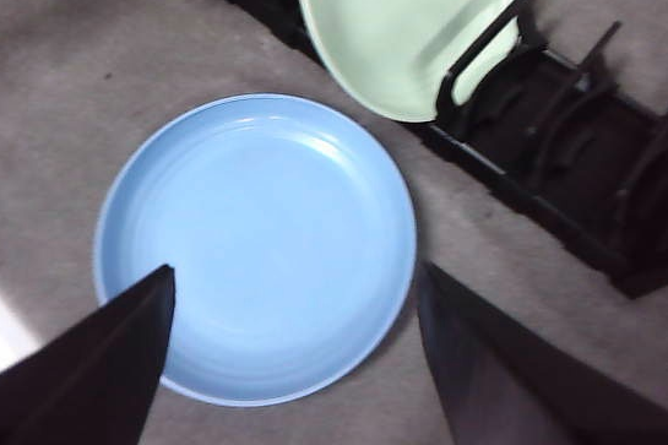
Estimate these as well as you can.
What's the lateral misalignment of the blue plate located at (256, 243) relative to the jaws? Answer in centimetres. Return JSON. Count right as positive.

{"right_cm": -2.4}

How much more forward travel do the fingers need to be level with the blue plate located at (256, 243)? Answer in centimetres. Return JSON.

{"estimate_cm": 21.2}

